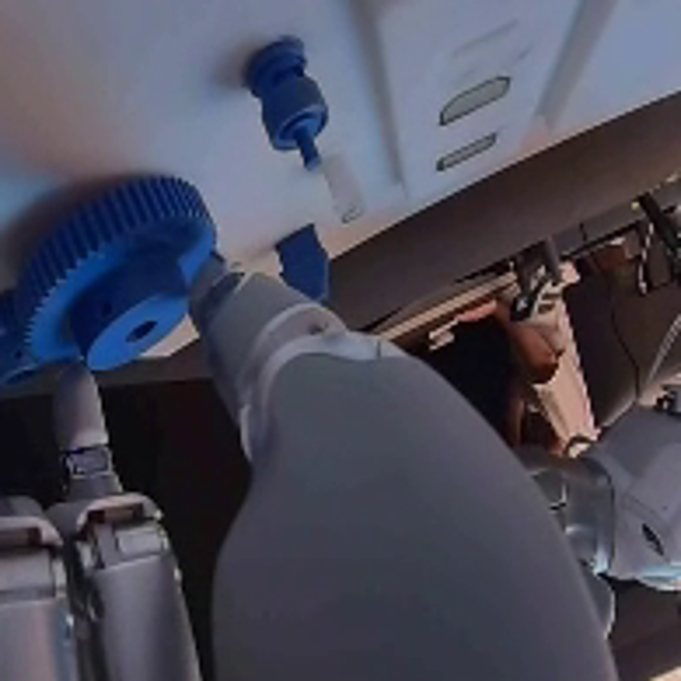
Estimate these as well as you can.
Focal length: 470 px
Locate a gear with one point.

column 106, row 277

